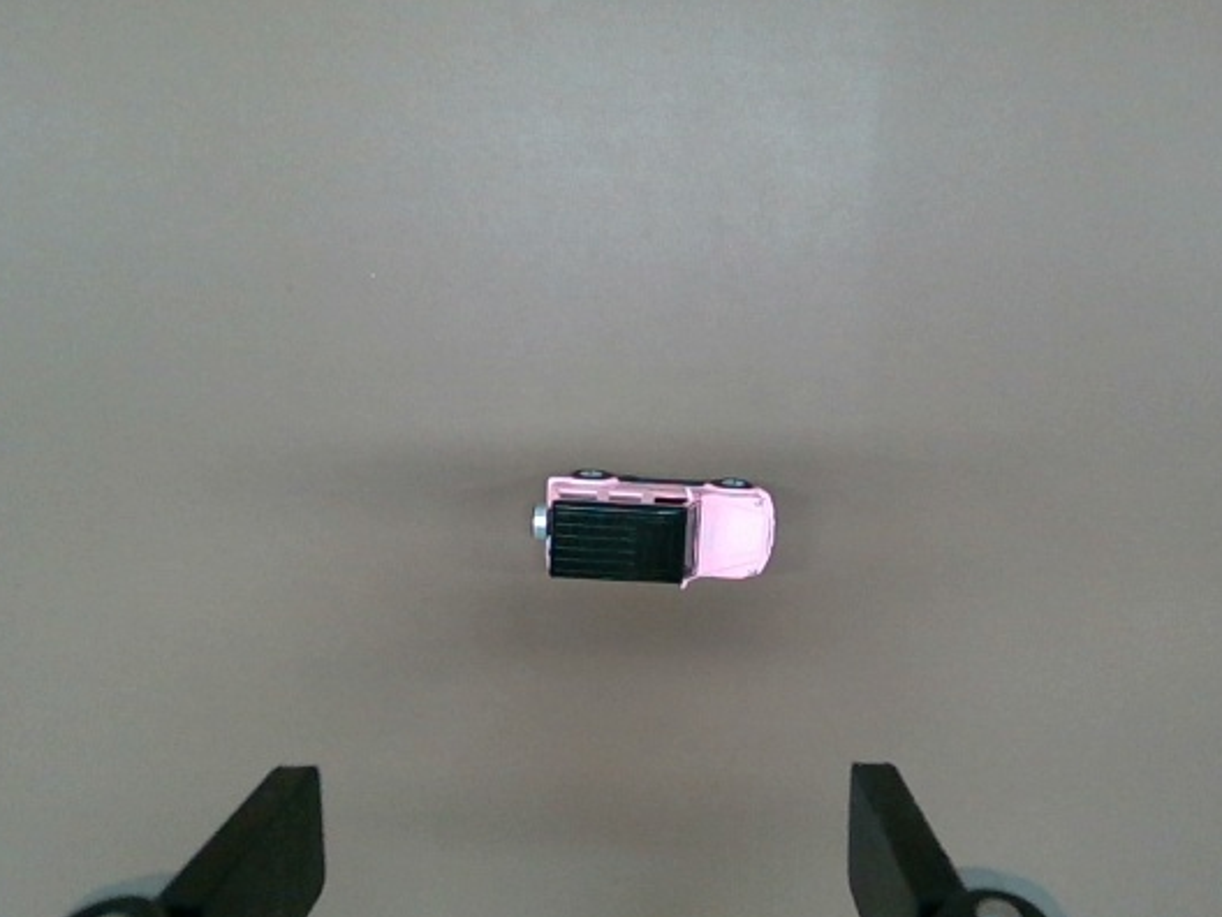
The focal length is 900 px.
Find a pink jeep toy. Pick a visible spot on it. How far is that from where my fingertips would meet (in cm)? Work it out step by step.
Where the fingertips would meet: pixel (587, 782), depth: about 16.4 cm
Pink jeep toy: pixel (607, 526), depth: about 45.9 cm
Forward = object depth - fingertip depth = 45.9 - 16.4 = 29.5 cm
Right of the fingertips: about -0.8 cm
Down from the fingertips: about -2.0 cm
Straight-line distance = sqrt(forward^2 + right^2 + down^2) = sqrt(29.5^2 + (-0.8)^2 + (-2.0)^2) = 29.6 cm
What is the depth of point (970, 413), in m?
0.502
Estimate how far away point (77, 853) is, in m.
0.554
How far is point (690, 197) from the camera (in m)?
0.482
